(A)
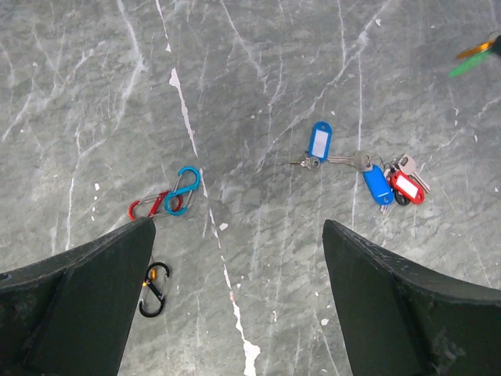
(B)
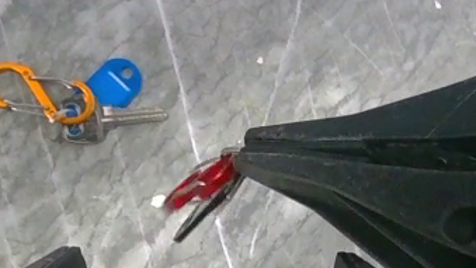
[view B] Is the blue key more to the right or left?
left
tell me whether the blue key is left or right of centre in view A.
right
